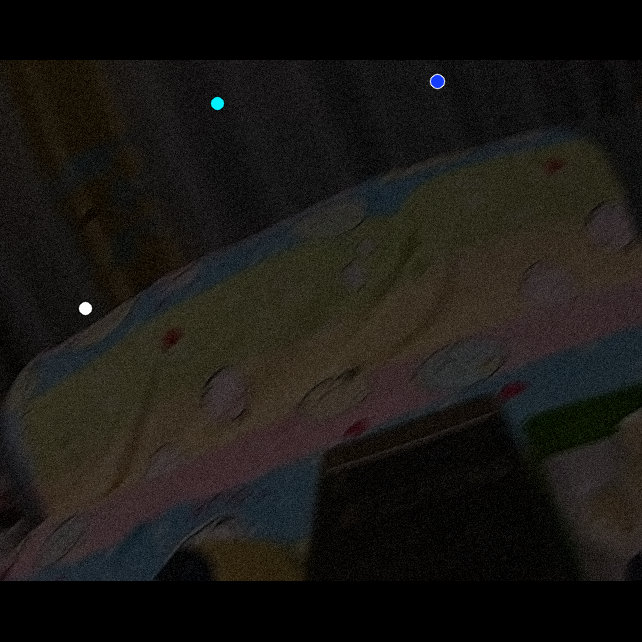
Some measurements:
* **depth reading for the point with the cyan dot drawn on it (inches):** 38.4
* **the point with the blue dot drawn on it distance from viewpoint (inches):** 38.6
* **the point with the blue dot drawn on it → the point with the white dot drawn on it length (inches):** 37.1
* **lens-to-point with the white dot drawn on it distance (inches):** 43.2
